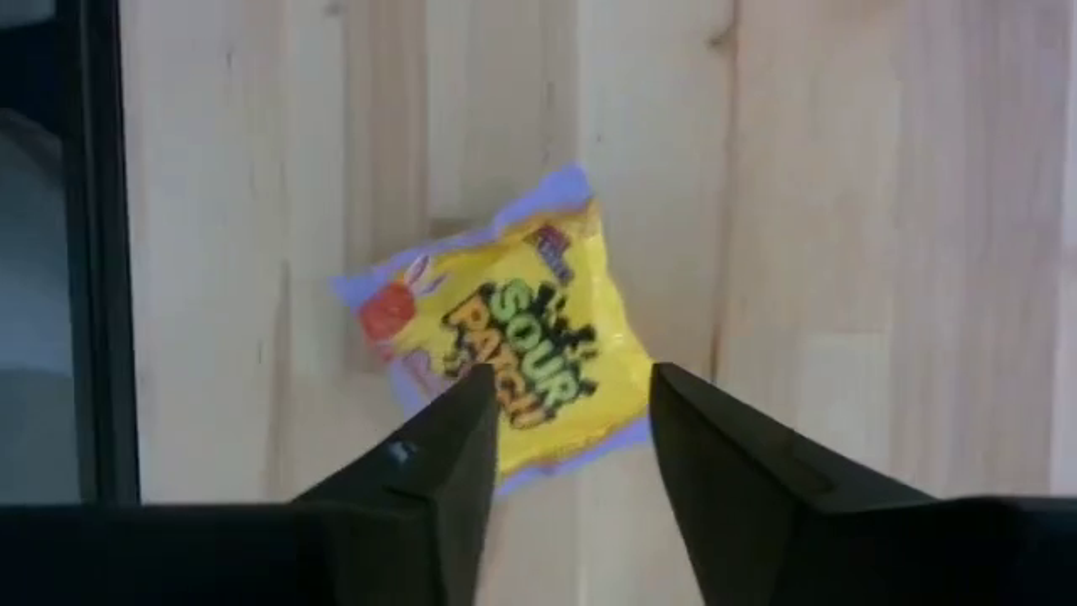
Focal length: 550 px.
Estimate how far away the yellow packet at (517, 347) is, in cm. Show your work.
Actual size ≈ 7.2 cm
Opposite edges: (462, 235), (575, 464)
Apparent size = √((575 − 462)² + (464 − 235)²) = 255 px
Distance from the camera = focal length × actual size ÷ apparent size = 550 × 7.2 ÷ 255 = 15.5 cm
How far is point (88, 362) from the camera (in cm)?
16.9
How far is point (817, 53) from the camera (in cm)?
15.1
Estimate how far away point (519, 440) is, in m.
0.150
